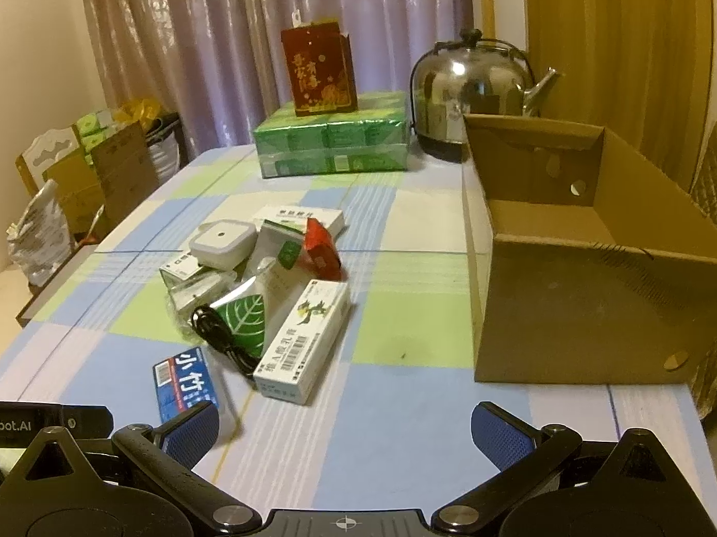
Would rotating the camera to the left push the leaf-print pouch further from the centre of view?

No

A person stands across from the camera looking straight at it. To that person, is the steel kettle on the left or right side of the red packet at (319, 248)?

Left

To drag the leaf-print pouch toward the centre of the photo, which way should it be pulled, left or right?

Right

